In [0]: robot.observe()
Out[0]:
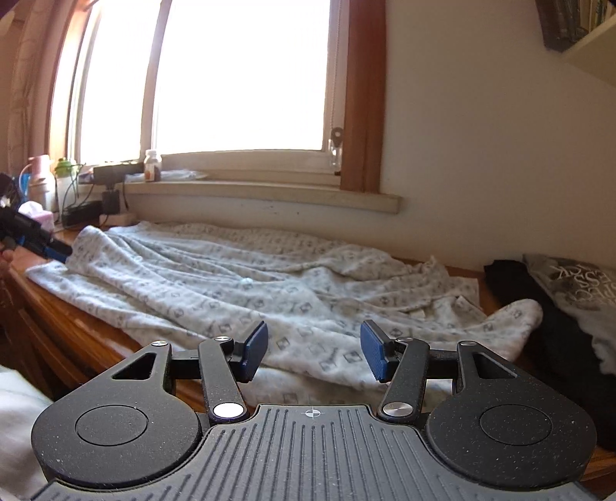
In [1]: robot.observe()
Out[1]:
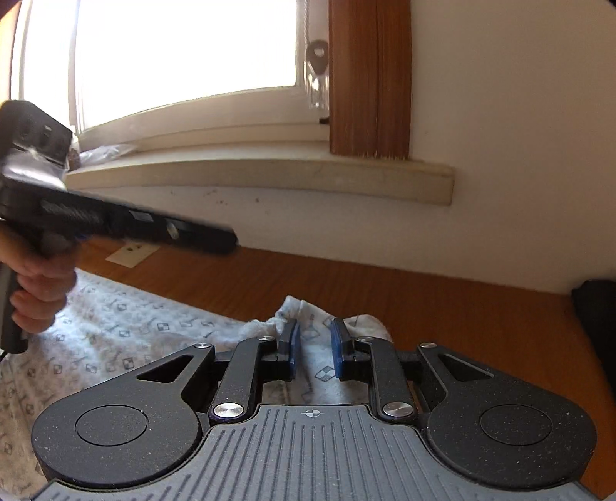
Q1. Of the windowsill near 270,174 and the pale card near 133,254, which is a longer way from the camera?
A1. the pale card

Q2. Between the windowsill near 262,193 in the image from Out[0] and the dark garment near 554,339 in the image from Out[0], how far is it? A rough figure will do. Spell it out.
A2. twenty inches

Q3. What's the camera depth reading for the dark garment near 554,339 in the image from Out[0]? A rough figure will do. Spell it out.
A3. eight inches

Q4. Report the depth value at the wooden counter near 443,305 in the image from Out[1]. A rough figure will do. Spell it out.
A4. ten inches

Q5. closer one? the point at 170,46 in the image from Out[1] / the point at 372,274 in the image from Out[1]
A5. the point at 372,274 in the image from Out[1]

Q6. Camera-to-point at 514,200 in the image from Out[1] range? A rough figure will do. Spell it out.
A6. eight inches

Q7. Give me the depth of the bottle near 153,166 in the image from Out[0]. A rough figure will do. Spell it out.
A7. twenty-five inches

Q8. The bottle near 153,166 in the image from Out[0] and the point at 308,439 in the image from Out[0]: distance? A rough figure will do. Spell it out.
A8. thirty-one inches

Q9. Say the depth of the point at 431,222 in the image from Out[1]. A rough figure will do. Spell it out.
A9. ten inches

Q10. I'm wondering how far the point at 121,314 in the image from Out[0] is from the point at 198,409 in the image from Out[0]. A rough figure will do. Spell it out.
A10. five inches

